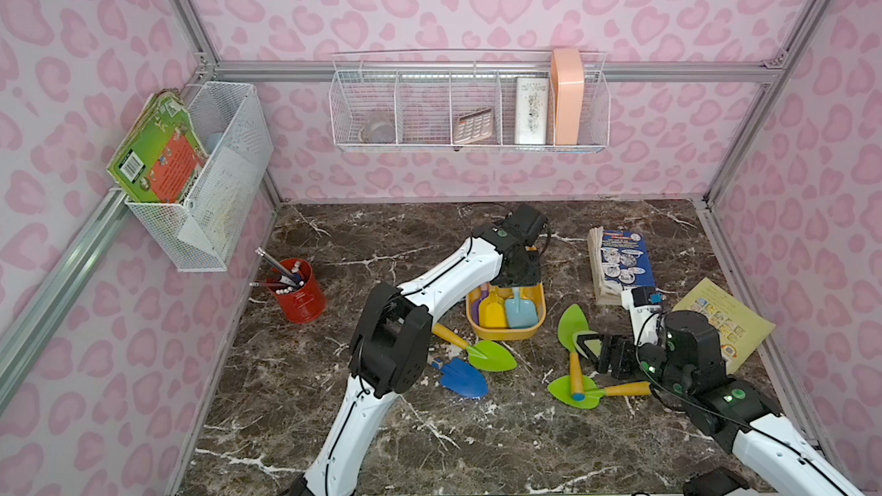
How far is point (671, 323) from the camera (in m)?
0.633
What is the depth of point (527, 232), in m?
0.802
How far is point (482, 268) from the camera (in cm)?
68.0
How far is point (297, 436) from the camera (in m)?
0.849
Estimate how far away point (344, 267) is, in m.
1.103
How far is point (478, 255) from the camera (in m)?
0.693
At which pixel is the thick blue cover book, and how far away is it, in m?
(620, 260), 1.073 m
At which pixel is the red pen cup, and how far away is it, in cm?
(291, 280), 97.4 cm
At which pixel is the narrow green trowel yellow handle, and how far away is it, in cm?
(574, 321), 98.5 cm
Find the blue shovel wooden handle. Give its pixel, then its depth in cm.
(460, 376), 91.8 cm
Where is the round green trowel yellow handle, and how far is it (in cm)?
(562, 387), 89.4 cm
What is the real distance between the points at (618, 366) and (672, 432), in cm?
27.0
